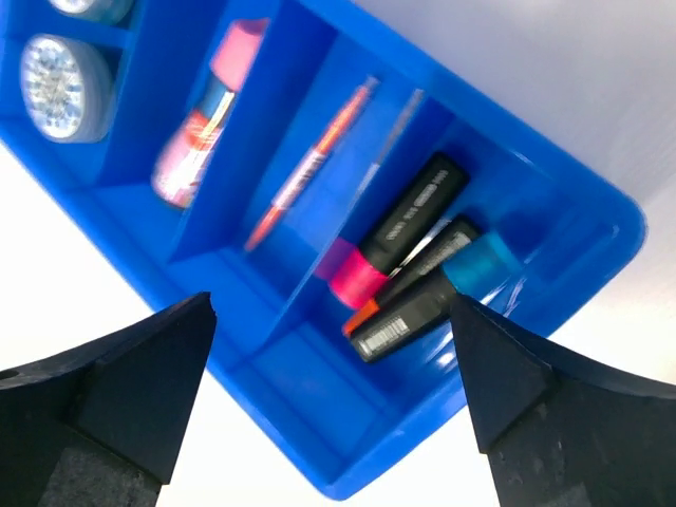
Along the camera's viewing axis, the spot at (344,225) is 21 centimetres out.
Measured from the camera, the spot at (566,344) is 22 centimetres away.
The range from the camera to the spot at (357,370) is 28 centimetres.
